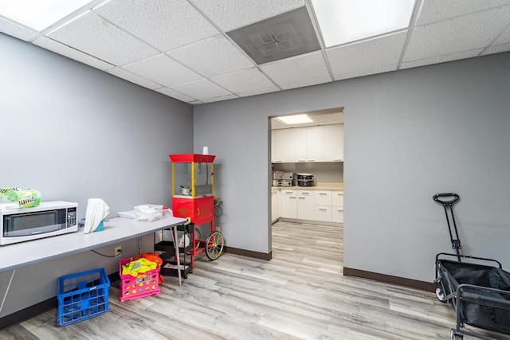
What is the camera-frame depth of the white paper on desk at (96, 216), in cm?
206.2
